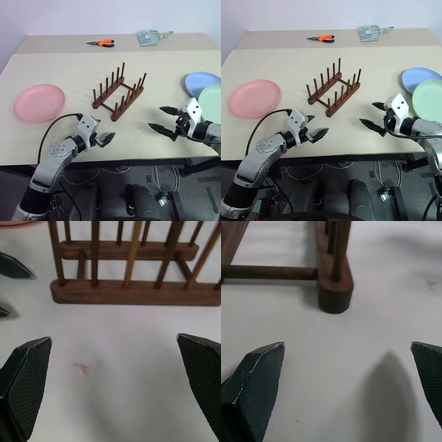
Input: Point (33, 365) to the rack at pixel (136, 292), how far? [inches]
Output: 6.5
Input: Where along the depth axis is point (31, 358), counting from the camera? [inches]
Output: 2.8
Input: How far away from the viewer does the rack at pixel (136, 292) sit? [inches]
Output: 8.4
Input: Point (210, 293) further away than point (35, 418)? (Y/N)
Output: Y
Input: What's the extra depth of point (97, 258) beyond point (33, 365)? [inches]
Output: 4.5
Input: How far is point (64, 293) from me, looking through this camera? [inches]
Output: 8.1
